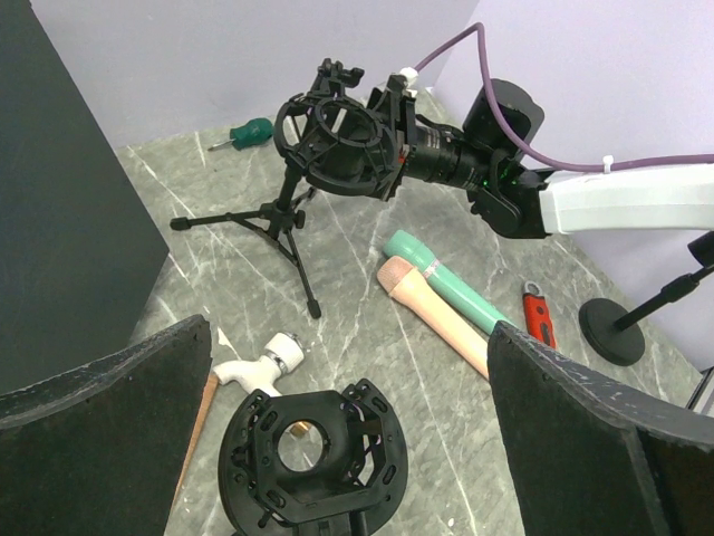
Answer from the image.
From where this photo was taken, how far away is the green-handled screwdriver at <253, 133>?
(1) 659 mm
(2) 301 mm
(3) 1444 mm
(1)
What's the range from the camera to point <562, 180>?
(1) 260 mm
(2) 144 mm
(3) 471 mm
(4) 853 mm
(3)
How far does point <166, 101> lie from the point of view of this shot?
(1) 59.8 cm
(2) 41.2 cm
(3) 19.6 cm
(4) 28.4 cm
(1)
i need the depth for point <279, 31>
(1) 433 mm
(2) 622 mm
(2)
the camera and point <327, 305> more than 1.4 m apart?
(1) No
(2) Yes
(1)
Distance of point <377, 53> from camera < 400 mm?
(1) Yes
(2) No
(2)
